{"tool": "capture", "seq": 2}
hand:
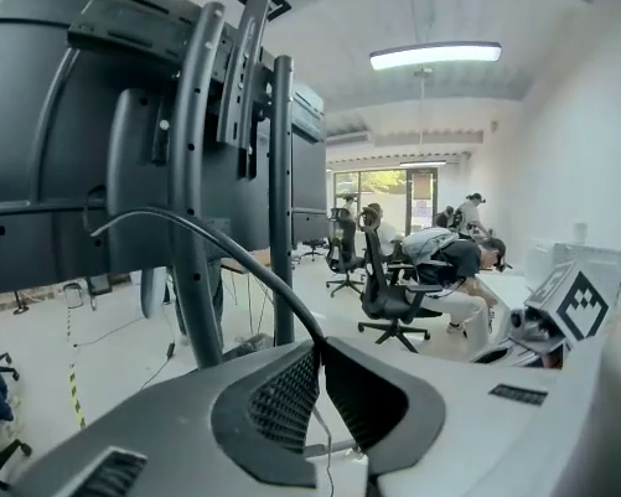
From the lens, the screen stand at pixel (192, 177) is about 23.5 cm away.
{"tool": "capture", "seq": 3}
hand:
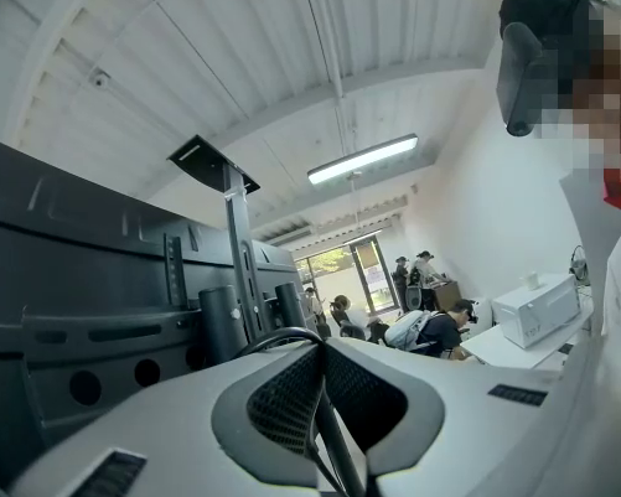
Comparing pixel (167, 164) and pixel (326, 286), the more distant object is pixel (326, 286).
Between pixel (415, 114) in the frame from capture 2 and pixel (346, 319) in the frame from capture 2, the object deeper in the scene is pixel (415, 114) in the frame from capture 2.
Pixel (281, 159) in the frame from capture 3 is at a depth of 210.8 cm.
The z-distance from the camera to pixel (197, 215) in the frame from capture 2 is 24.9 cm.
